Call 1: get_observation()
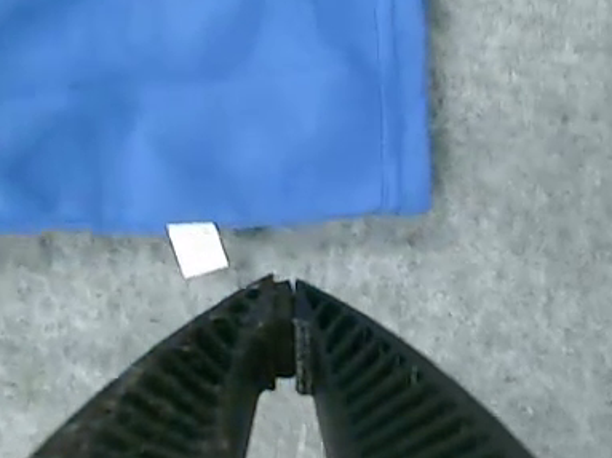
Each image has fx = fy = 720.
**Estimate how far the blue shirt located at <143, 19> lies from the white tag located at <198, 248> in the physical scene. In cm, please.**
7.9 cm

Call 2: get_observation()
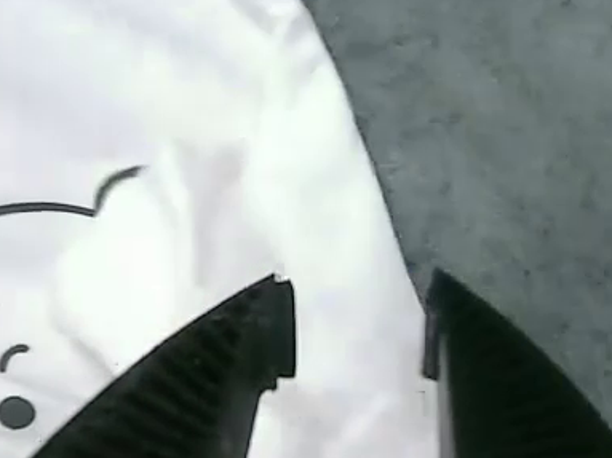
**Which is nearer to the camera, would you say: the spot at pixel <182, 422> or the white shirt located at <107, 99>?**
The spot at pixel <182, 422>

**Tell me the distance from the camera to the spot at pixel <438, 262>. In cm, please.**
22.9 cm

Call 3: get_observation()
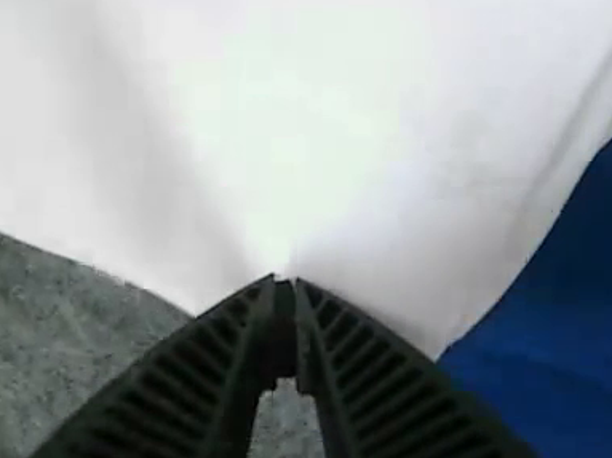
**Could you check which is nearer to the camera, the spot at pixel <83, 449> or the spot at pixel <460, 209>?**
The spot at pixel <83, 449>

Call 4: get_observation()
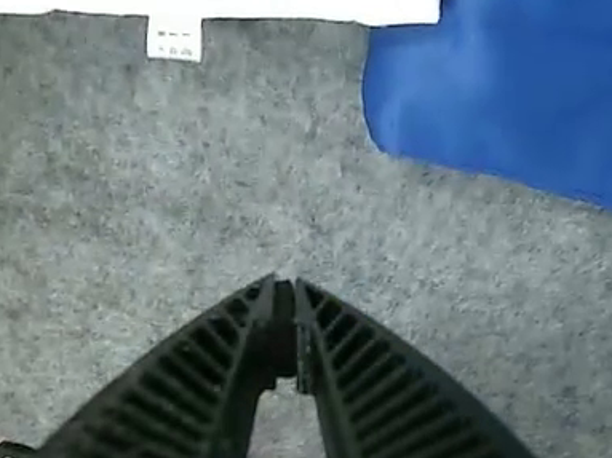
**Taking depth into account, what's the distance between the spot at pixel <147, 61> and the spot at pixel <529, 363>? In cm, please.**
15.7 cm

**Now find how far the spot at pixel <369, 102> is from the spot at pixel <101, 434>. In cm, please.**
11.8 cm

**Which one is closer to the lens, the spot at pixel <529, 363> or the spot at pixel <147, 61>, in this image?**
The spot at pixel <147, 61>

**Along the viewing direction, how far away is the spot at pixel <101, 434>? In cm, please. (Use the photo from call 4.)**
9.5 cm

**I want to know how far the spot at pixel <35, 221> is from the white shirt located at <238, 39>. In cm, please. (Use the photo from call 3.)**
7.2 cm

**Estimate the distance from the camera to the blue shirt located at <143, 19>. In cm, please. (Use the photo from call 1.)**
23.6 cm

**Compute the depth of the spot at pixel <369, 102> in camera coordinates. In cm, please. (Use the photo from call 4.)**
18.7 cm

